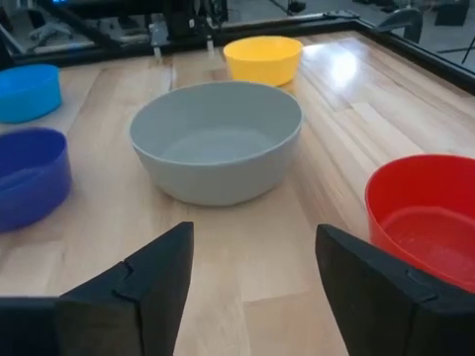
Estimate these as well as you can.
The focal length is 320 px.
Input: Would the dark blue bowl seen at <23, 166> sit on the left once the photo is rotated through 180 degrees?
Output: no
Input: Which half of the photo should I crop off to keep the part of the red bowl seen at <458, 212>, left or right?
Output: left
